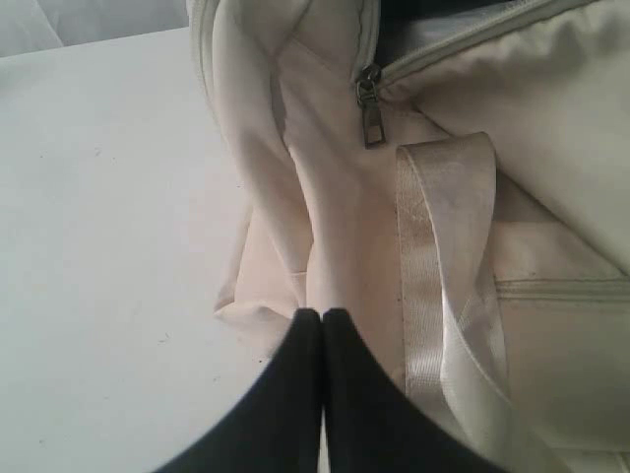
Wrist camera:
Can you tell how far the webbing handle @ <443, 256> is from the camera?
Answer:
17.1 centimetres
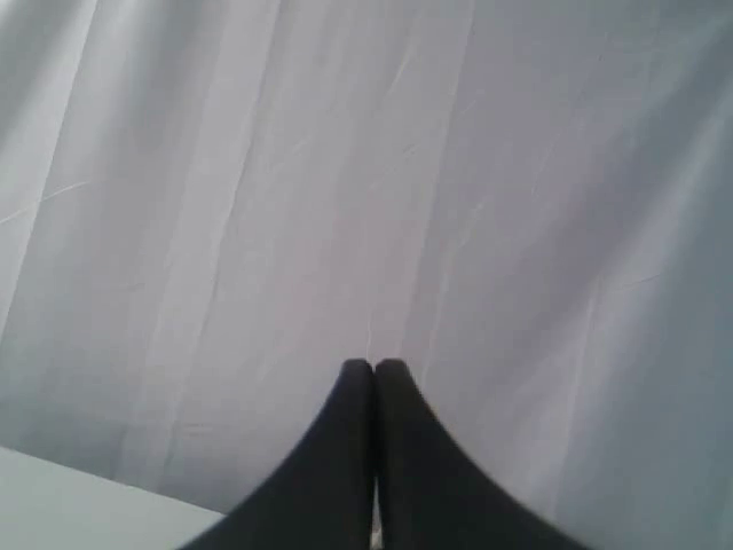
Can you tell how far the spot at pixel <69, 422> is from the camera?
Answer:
76.3 centimetres
